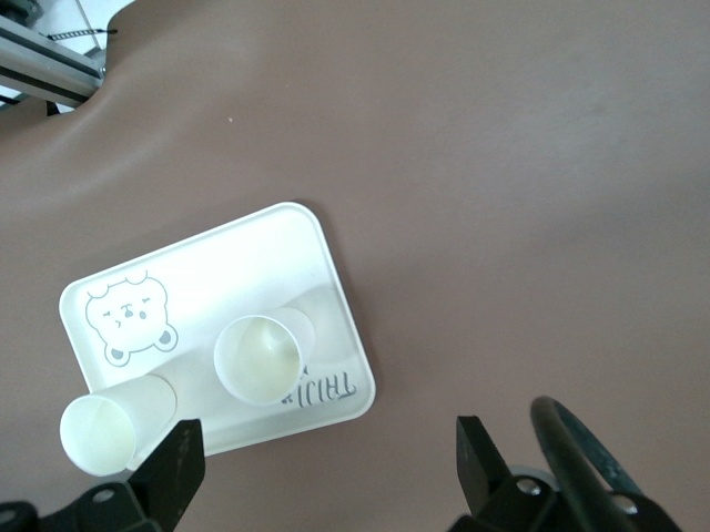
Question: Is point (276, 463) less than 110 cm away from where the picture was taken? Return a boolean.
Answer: true

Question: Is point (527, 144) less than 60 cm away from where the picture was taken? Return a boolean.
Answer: true

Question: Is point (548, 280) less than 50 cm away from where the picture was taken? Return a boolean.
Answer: true

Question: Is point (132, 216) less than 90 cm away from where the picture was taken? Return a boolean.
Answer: true

